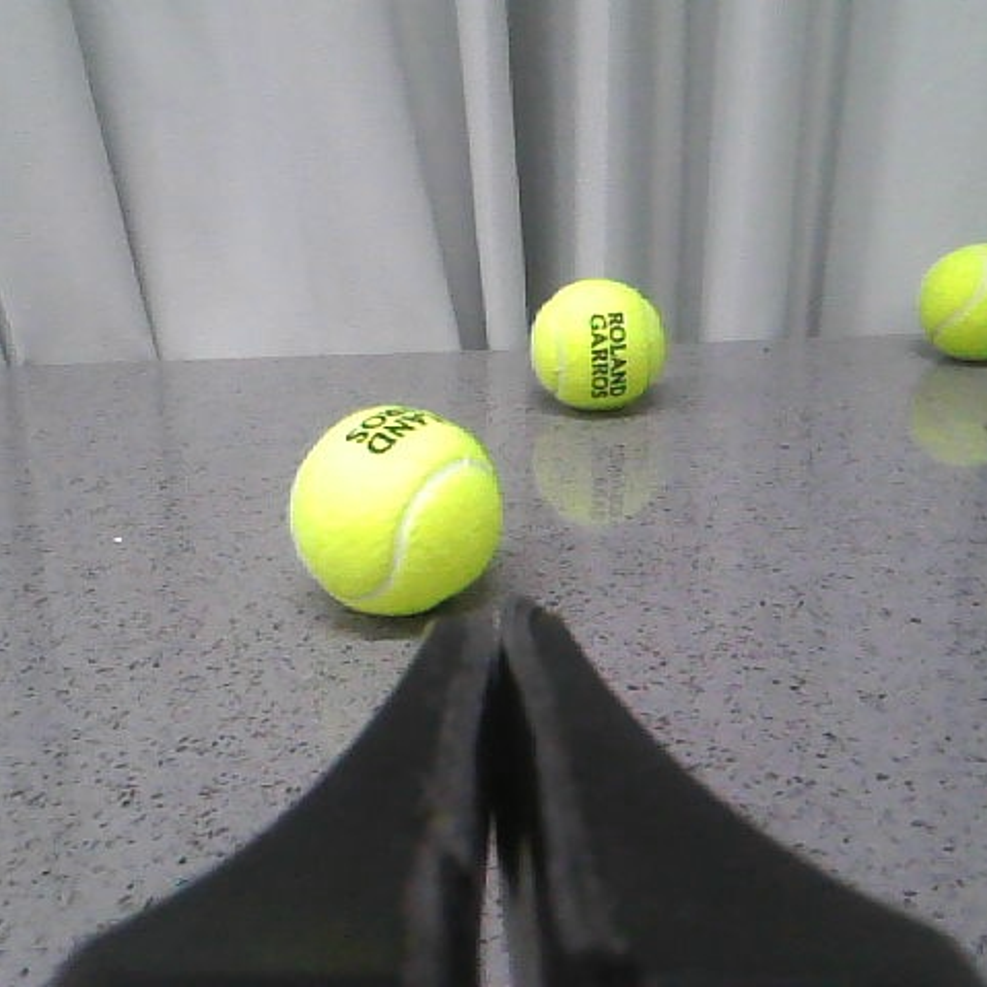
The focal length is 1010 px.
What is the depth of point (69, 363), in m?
0.674
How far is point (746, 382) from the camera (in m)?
0.567
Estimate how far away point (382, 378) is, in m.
0.613
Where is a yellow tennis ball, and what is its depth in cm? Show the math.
Position in the image: (596, 338)
Endpoints: (532, 344), (664, 344)
Apparent size = 664 - 532 = 132 px
True size ~ 6.6 cm
Depth = focal length * true size / apparent size = 1010 * 6.6 / 132 = 50.5 cm
